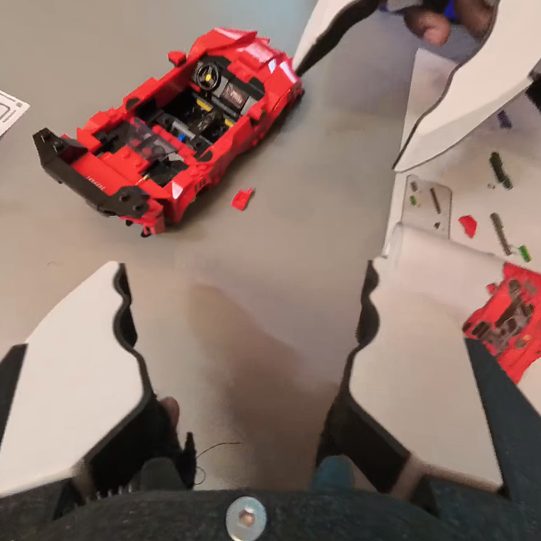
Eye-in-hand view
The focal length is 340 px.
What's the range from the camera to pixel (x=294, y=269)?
8.1 in
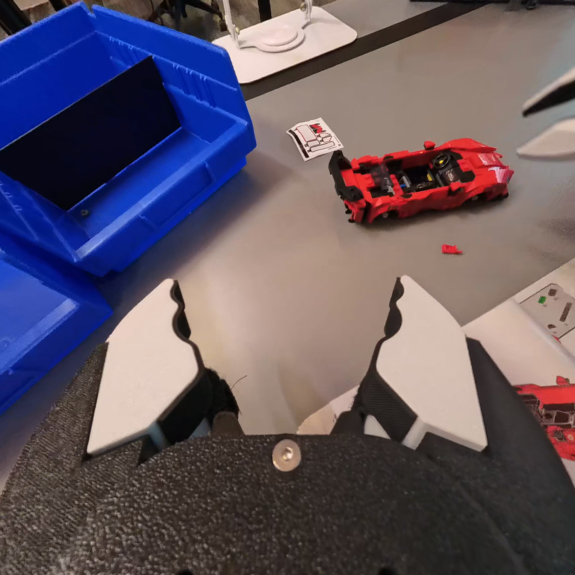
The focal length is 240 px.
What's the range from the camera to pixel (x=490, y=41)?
14.0 in
